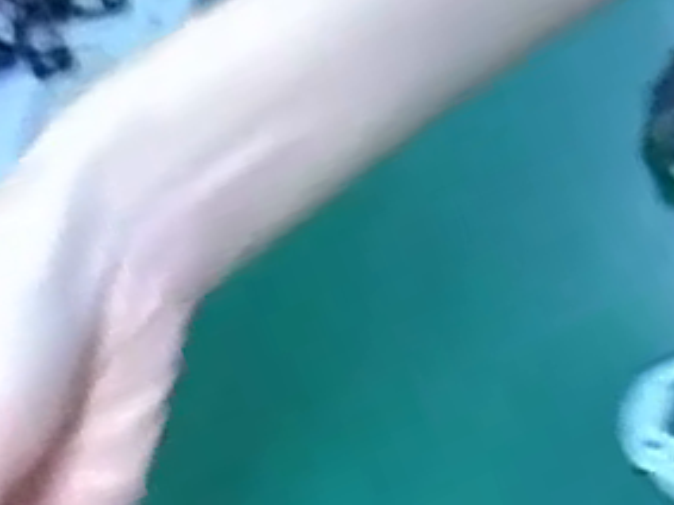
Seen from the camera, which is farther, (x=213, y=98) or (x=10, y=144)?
(x=10, y=144)

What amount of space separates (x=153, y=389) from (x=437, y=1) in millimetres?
110

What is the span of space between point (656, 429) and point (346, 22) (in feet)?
0.78

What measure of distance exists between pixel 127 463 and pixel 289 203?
0.219ft

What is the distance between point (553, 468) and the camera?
24.12 inches

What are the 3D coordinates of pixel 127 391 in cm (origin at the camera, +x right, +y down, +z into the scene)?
(-4.4, 2.9, 33.2)

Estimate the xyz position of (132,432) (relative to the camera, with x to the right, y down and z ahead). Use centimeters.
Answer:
(-4.3, 3.8, 33.2)

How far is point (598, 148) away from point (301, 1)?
0.30 metres

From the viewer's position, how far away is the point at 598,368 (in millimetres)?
623

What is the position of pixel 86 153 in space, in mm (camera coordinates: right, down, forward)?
(-51, -20, 325)

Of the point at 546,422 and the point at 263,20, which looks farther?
the point at 546,422

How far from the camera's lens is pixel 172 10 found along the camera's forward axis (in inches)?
26.34

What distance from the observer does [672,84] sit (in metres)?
0.61

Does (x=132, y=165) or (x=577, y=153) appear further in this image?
(x=577, y=153)

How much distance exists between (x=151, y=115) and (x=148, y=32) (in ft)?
1.13

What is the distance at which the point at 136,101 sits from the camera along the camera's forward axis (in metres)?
0.33

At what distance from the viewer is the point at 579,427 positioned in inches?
24.32

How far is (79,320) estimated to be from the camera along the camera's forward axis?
0.32m

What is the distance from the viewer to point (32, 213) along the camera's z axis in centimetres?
32.2

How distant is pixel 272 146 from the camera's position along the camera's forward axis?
34.5 cm
